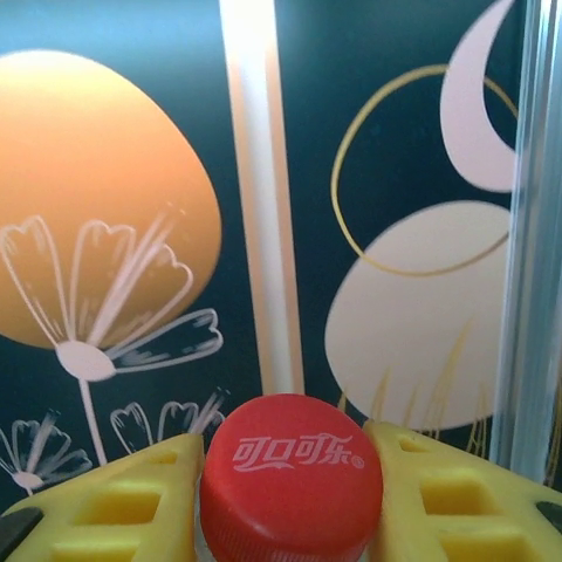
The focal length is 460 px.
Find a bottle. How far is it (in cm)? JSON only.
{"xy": [290, 485], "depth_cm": 7.1}
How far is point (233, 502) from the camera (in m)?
0.069
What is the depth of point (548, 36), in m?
0.372
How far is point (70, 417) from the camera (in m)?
0.471
